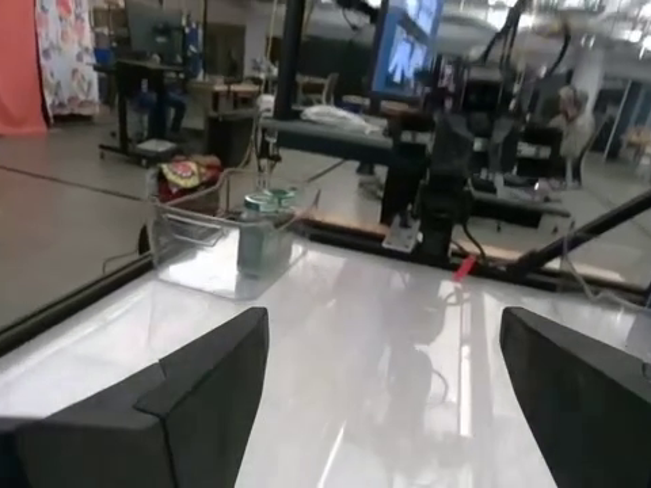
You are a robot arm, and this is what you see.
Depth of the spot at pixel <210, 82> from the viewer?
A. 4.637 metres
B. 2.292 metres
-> A. 4.637 metres
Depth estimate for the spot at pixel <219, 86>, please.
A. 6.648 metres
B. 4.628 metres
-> B. 4.628 metres
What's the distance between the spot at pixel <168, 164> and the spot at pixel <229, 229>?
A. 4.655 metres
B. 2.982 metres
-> B. 2.982 metres
